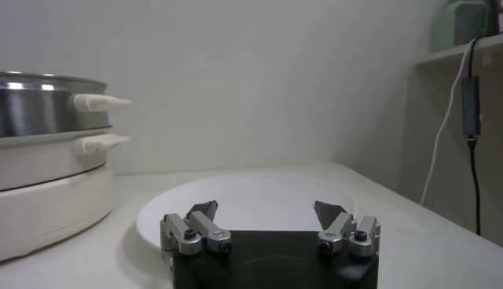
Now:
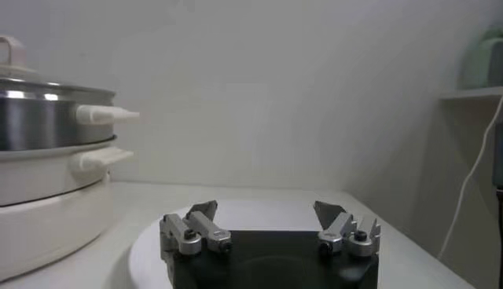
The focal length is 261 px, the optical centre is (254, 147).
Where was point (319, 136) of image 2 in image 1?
[304, 111]
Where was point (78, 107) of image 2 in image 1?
[75, 96]
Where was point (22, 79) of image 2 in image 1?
[19, 72]
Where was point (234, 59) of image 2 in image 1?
[216, 45]
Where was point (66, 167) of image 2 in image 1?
[69, 151]
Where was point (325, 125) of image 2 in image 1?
[309, 100]
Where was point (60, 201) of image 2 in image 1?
[67, 183]
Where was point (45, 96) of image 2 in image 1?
[43, 86]
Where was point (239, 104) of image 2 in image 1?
[225, 88]
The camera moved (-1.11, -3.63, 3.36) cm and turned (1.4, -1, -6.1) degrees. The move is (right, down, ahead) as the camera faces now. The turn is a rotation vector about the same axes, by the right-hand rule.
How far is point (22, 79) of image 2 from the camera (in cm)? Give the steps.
In image 1: (19, 72)
Lens distortion: small
Corrected for the turn = (19, 72) rotated by (-1.4, 1, 6.1) degrees = (38, 56)
Disparity in y = 56 − 79 = -23 px
Pixels from centre = 56 − 147 = -91 px
Depth = (focal length × move down − pixels from centre × move ahead) ÷ disparity = (261 × (-3.63) − (-91) × 3.36) ÷ (-23) = (-947.43 − (-305.76)) ÷ (-23) = -641.67 ÷ (-23) = 27.9 cm
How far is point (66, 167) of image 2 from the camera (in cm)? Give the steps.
In image 1: (69, 151)
Lens distortion: small
Corrected for the turn = (69, 151) rotated by (-1.4, 1, 6.1) degrees = (76, 138)
Disparity in y = 138 − 167 = -29 px
Pixels from centre = 138 − 147 = -9 px
Depth = (focal length × move down − pixels from centre × move ahead) ÷ disparity = (261 × (-3.63) − (-9) × 3.36) ÷ (-29) = (-947.43 − (-30.24)) ÷ (-29) = -917.19 ÷ (-29) = 31.6 cm
